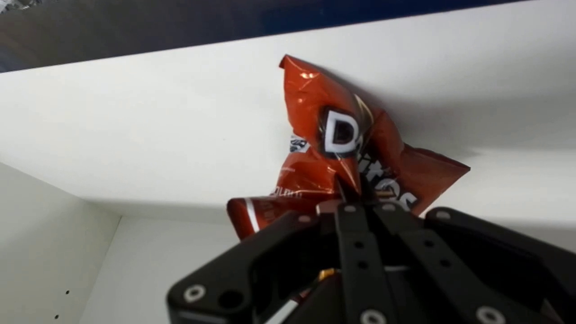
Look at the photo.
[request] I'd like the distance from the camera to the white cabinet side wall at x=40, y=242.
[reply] 0.403 m
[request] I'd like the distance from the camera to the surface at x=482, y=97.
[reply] 0.168 m
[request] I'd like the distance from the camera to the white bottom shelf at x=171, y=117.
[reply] 0.229 m
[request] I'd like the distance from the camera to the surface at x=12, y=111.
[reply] 0.260 m
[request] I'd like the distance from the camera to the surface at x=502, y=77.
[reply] 0.155 m
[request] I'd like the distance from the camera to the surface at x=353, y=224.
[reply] 0.117 m
